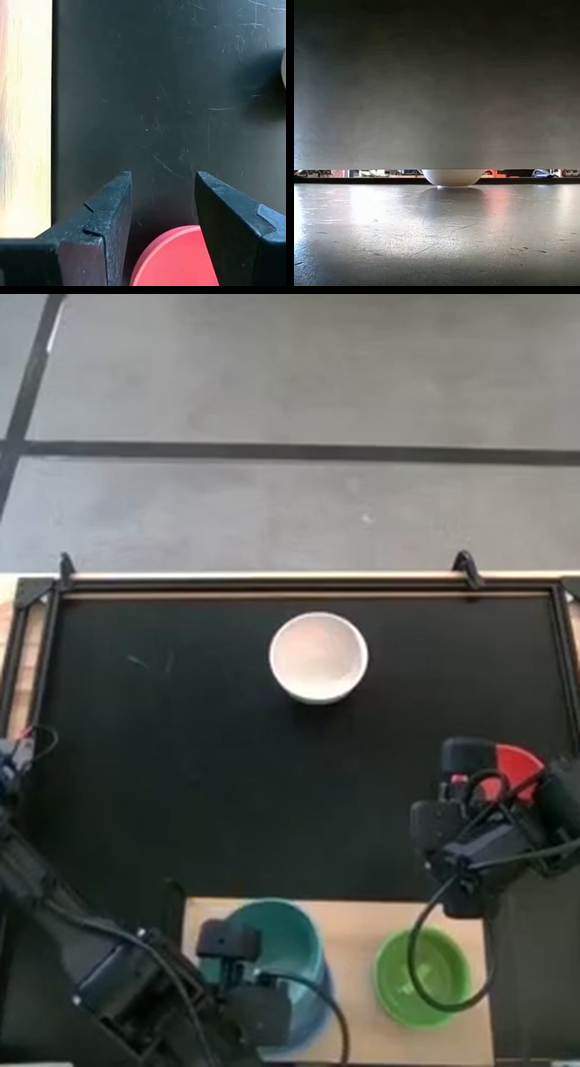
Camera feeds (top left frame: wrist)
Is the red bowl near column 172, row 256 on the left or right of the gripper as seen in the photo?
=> right
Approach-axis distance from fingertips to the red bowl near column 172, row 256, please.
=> around 138 millimetres
